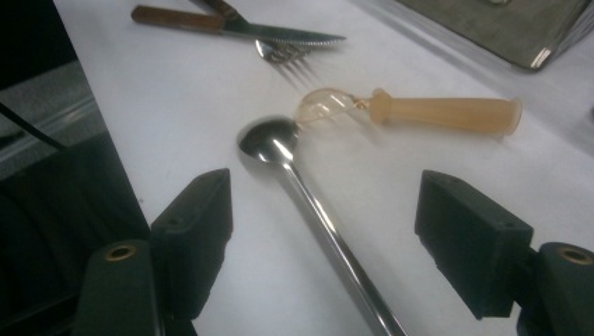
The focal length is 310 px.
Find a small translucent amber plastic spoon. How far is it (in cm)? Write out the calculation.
Location: (479, 115)
Opposite edges: (299, 105), (520, 115)
Apparent size = √((520 − 299)² + (115 − 105)²) = 221 px
Physical size ≈ 12.9 cm
Distance = focal length × physical size ÷ apparent size = 310 × 12.9 ÷ 221 = 18.1 cm
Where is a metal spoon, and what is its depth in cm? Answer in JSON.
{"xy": [266, 140], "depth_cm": 18.0}
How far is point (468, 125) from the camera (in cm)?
17.2
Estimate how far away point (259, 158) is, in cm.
17.5
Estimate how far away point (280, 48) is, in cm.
23.6
